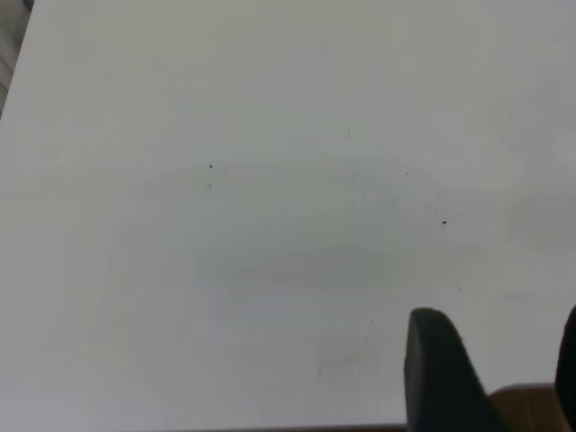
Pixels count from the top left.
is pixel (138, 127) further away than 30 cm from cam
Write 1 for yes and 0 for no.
1
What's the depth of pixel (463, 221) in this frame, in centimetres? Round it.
47
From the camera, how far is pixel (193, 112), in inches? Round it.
21
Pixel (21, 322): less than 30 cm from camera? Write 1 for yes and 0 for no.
0
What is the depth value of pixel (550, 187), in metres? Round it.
0.48
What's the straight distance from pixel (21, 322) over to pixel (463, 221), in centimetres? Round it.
37
